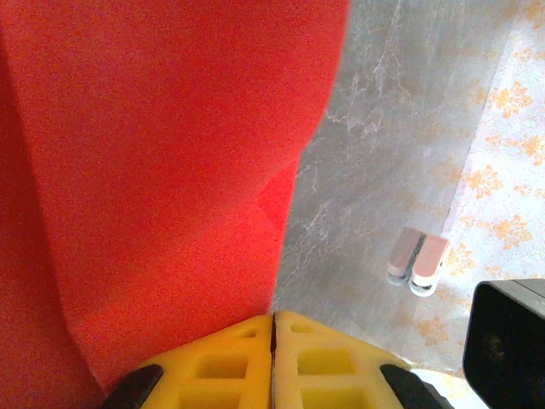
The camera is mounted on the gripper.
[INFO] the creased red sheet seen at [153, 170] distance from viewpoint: 2.1 in
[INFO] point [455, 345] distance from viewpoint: 22.6 in
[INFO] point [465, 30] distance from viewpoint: 8.9 in
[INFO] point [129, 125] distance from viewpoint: 1.9 in
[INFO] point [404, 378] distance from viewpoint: 2.3 in
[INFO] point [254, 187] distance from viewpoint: 3.0 in
